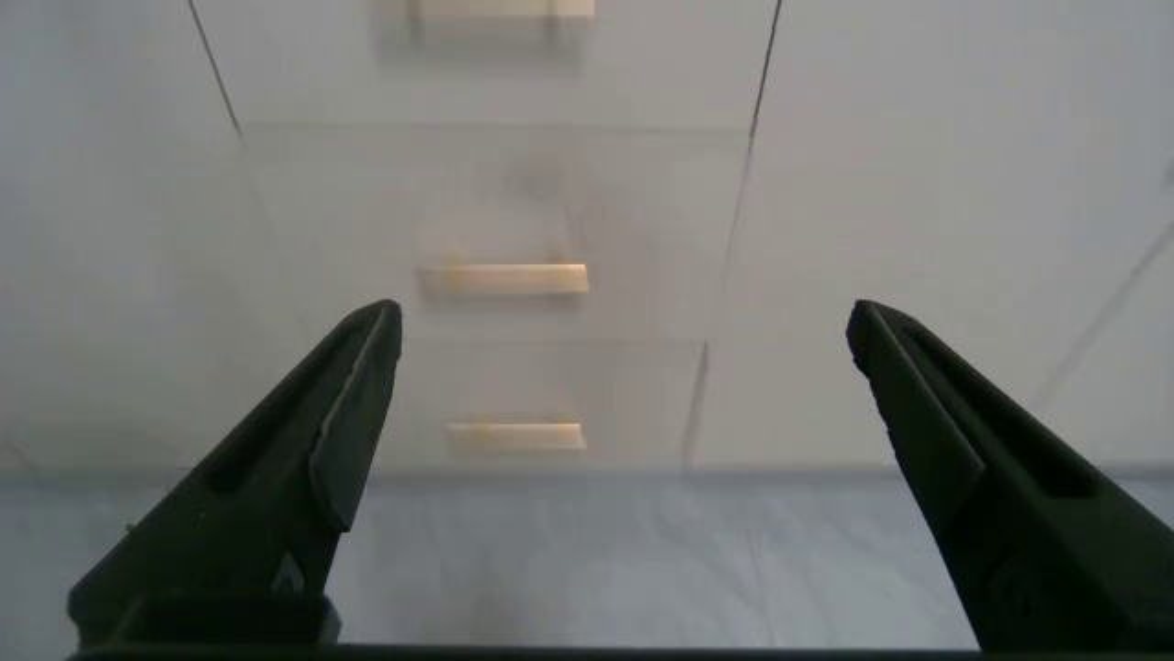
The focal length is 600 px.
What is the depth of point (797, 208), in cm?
52.2
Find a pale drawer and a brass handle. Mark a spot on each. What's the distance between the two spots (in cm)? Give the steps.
Pale drawer: pixel (503, 404), depth ≈ 68.6 cm
Brass handle: pixel (479, 437), depth ≈ 72.8 cm
Offset in the image plane ≈ 5.7 cm
Depth offset = 72.8 - 68.6 = 4.2 cm
Total distance = √(offset in the image plane² + depth offset²) = √(5.7² + 4.2²) = 7.1 cm
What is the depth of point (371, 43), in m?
0.412
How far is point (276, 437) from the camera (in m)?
0.083
